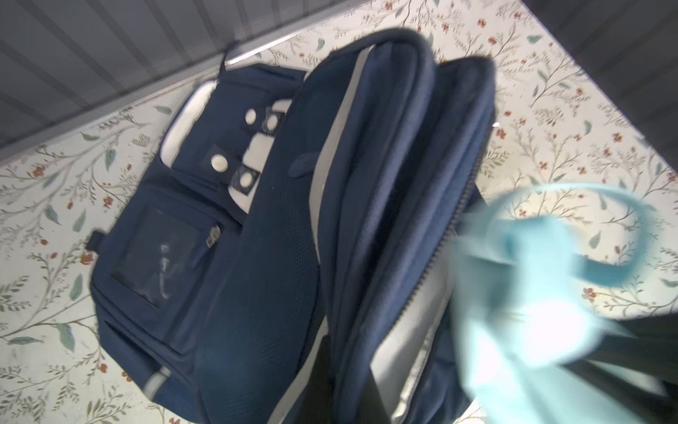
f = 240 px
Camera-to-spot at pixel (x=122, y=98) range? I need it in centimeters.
37.1 cm

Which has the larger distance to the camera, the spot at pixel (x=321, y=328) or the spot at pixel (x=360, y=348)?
the spot at pixel (x=321, y=328)

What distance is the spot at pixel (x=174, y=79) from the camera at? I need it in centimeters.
38.6 cm

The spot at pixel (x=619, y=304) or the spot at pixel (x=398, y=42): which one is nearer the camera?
the spot at pixel (x=398, y=42)

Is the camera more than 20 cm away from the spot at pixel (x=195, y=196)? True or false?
true

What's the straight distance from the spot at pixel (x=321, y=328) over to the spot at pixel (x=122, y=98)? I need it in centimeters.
48.2 cm

